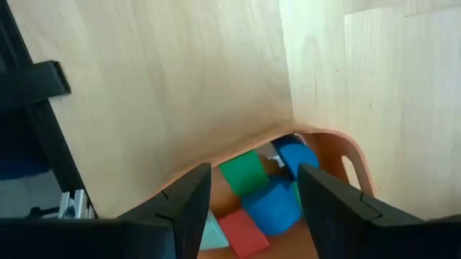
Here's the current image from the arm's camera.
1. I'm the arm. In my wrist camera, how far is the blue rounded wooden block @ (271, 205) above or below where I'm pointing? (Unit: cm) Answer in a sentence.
In the gripper's frame, the blue rounded wooden block @ (271, 205)'s up/down displacement from the approach line is 5.5 centimeters down.
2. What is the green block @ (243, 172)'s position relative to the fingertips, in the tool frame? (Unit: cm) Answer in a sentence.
The three-part move needed to put the fingertips on the green block @ (243, 172) is 0.1 centimeters to the left, 3.6 centimeters down and 5.8 centimeters forward.
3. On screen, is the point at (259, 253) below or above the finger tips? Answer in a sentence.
The point at (259, 253) appears below the finger tips in the picture.
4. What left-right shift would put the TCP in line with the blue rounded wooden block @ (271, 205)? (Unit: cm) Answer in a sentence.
Compared with the fingertips, the blue rounded wooden block @ (271, 205) sits off to the side by 1.8 centimeters to the right.
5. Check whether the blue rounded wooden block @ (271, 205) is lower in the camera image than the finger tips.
Yes.
